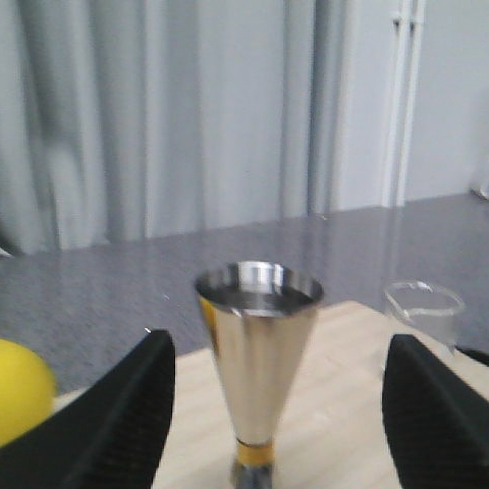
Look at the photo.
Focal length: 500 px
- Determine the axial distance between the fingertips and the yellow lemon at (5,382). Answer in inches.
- About 3.4 inches along the axis.
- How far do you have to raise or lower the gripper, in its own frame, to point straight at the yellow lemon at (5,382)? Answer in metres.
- Shift 0.069 metres down.
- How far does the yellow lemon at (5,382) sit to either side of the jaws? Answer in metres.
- My estimate is 0.119 metres left.
